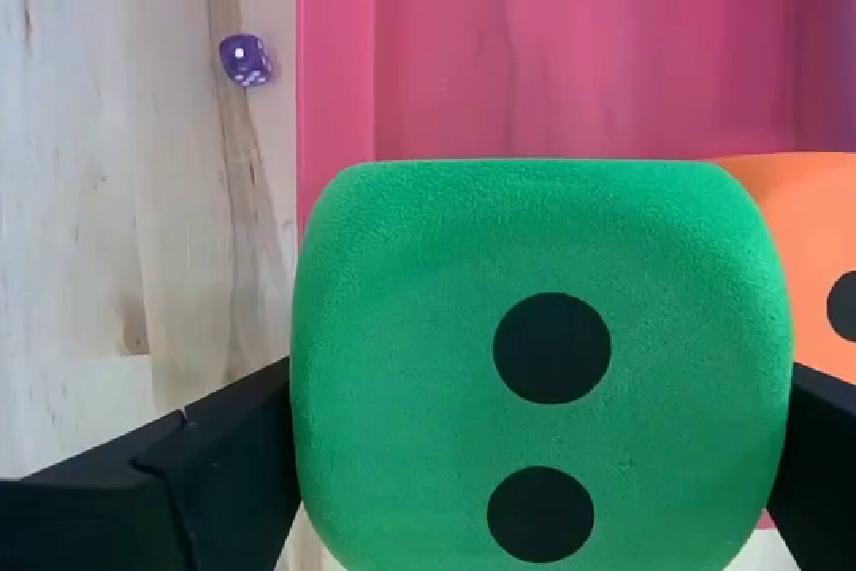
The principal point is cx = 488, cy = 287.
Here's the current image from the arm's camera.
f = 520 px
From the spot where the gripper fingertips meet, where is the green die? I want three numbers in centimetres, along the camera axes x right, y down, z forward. (-0.3, -1.2, -3.8)
